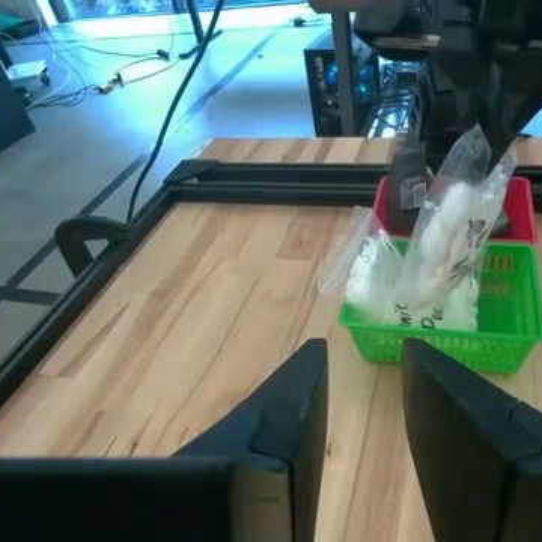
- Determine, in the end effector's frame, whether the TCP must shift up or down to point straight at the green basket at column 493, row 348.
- down
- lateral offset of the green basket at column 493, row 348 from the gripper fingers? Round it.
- 11 centimeters to the right
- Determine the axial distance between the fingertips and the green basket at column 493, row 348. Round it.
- 23 centimeters
